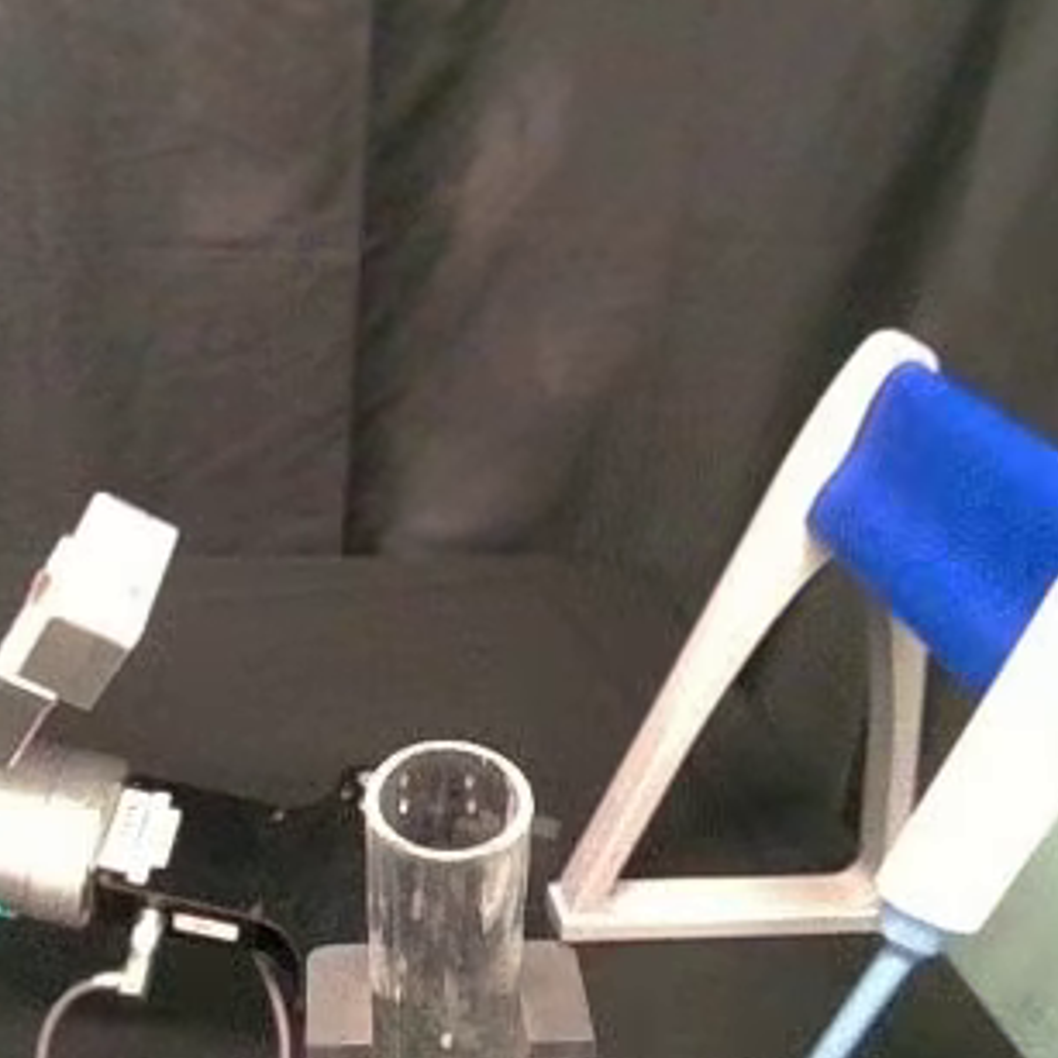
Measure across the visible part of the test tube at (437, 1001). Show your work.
Physical size ≈ 1.7 cm
Endpoints: (373, 1001), (515, 1001)
Size in pixels = 515 - 373 = 142 px
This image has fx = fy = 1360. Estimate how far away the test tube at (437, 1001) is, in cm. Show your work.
Depth = focal length · physical size / size in pixels = 1360 · 1.7 / 142 = 16.3 cm
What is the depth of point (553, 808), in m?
0.68
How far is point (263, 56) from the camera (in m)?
0.72
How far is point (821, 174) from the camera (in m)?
0.79
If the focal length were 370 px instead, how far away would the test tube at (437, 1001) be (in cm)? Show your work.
Depth = focal length · physical size / size in pixels = 370 · 1.7 / 142 = 4.4 cm
